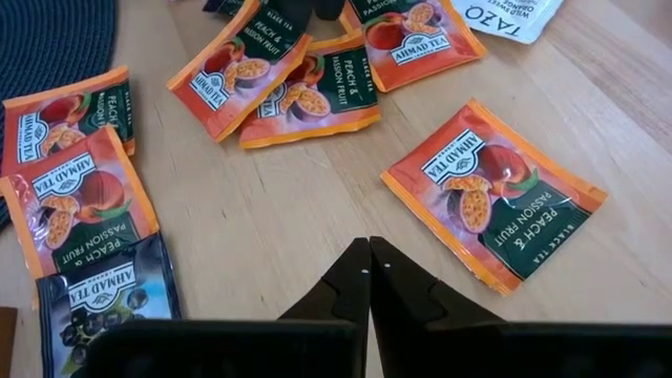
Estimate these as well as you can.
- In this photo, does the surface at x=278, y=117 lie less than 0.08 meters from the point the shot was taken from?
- Nope
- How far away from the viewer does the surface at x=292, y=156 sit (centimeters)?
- It's about 17.9 centimeters away.
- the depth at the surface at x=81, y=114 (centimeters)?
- 19.8 centimeters.
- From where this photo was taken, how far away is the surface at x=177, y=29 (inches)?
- It's 8.9 inches away.
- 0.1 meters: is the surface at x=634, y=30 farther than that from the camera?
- Yep
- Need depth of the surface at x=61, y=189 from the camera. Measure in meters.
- It's 0.180 meters away.
